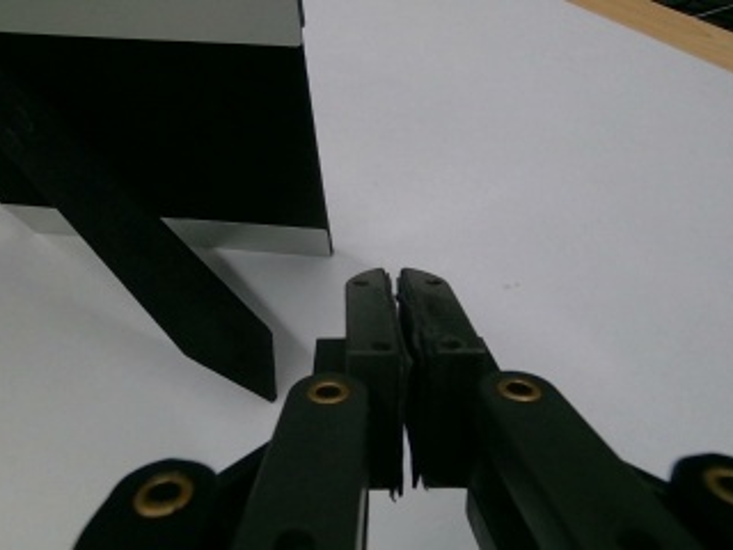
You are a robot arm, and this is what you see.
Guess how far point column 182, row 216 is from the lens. 220 mm
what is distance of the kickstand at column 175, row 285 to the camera 166 mm
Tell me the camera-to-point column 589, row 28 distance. 375 mm
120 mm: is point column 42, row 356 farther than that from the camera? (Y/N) Y
